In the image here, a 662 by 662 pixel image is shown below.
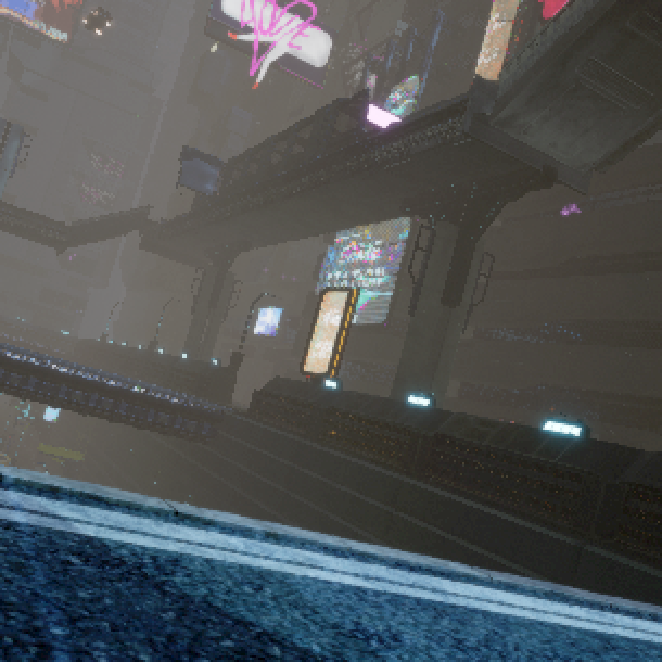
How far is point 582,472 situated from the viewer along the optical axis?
15.8 metres

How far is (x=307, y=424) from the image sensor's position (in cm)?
2639

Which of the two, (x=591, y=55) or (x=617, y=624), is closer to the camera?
(x=617, y=624)

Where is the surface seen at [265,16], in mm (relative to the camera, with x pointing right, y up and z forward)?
(-6951, 31938, 70217)

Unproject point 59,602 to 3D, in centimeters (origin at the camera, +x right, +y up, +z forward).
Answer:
(-87, -86, 210)

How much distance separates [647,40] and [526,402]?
664 inches

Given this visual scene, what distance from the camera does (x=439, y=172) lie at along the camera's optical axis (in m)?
27.7

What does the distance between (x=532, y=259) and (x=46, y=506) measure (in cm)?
3300

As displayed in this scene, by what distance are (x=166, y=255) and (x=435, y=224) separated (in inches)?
1380

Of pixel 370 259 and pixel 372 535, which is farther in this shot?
pixel 370 259

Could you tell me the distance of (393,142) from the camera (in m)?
27.5

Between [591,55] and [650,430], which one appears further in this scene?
[650,430]

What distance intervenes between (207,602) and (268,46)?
74494 mm

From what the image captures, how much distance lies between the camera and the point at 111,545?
9.61 ft

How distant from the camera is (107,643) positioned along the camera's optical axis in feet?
6.30

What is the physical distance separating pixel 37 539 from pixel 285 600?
1.07 m

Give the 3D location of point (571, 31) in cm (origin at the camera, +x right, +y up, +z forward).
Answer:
(675, 864, 2125)

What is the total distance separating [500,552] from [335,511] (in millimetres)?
6827

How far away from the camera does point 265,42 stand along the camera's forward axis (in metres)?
70.3

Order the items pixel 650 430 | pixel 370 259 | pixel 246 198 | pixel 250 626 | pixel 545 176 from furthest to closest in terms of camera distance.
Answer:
pixel 370 259 → pixel 246 198 → pixel 650 430 → pixel 545 176 → pixel 250 626

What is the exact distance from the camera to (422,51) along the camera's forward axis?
4850 centimetres

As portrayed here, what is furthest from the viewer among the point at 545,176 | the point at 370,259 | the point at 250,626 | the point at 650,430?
the point at 370,259

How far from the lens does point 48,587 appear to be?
2197mm
